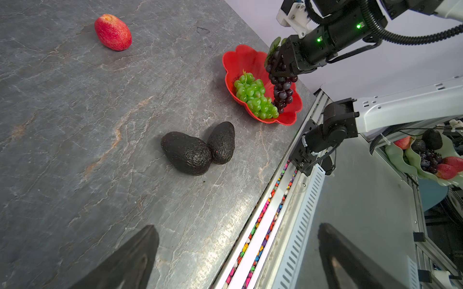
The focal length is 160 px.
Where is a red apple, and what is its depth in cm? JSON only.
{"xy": [113, 32], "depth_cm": 30.4}
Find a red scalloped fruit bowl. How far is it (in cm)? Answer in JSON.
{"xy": [245, 58], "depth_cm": 47.1}
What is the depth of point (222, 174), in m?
0.328
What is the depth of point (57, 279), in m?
0.187
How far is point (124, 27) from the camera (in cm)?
31.8
